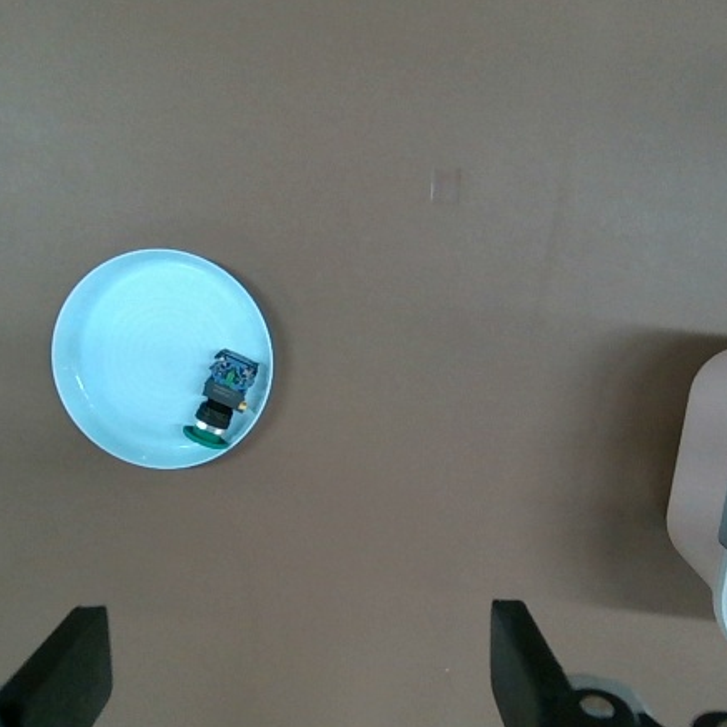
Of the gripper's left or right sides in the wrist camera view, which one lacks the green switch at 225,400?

right

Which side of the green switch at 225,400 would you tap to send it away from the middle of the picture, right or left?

right

